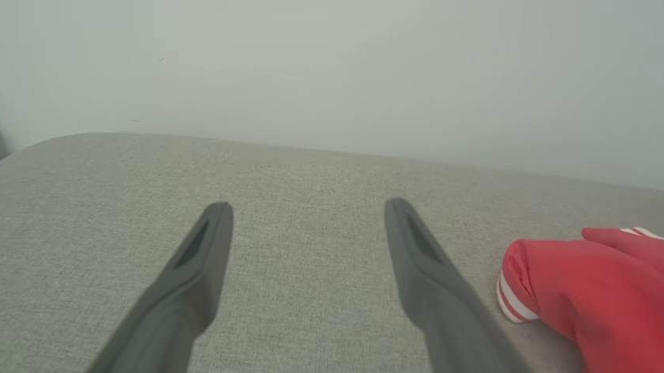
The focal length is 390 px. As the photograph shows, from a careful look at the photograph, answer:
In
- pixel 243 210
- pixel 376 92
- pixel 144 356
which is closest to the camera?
pixel 144 356

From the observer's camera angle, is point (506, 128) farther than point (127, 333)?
Yes

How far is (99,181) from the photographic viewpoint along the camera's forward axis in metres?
0.359

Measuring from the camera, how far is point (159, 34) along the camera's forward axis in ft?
1.908

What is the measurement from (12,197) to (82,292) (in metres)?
0.164

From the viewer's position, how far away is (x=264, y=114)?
634mm

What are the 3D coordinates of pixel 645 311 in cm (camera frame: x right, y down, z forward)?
(15.4, 6.1, 18.5)

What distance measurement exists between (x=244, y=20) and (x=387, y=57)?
21.8 cm

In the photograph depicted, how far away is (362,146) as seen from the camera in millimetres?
648

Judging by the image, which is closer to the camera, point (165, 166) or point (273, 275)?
point (273, 275)

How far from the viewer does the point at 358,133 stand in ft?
2.091

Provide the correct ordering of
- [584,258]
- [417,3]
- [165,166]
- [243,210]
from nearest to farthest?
1. [584,258]
2. [243,210]
3. [165,166]
4. [417,3]

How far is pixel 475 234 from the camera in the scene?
1.061 feet

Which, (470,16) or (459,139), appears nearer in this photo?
(470,16)

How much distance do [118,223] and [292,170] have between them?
170 mm

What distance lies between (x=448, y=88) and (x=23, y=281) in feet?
1.829

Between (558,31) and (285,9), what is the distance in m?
0.389

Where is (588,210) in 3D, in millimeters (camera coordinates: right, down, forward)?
(254, 24, 380)

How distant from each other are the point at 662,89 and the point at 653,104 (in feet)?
0.080

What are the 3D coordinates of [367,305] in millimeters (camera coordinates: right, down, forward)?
(22, 77, 251)

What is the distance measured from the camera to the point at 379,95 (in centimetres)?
60.3

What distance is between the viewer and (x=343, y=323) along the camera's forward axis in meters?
0.238

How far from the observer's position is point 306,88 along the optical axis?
23.87 inches
